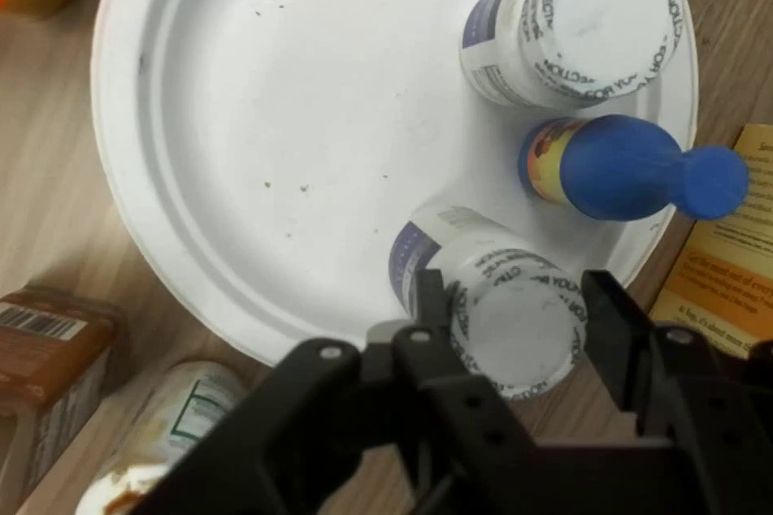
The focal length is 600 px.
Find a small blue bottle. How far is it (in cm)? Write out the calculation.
Location: (604, 164)
Endpoints: (633, 118), (633, 219)
Span in pixels = 219 - 118 = 101 px
Actual span ≈ 3.0 cm
Distance from the camera = focal length × actual span / span in pixels = 600 × 3.0 / 101 = 17.8 cm
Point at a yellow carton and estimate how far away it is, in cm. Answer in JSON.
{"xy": [770, 264], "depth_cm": 20.9}
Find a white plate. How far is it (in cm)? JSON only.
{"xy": [293, 118], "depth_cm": 22.8}
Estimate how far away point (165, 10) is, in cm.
19.9
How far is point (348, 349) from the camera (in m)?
0.119
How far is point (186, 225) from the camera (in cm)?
21.6
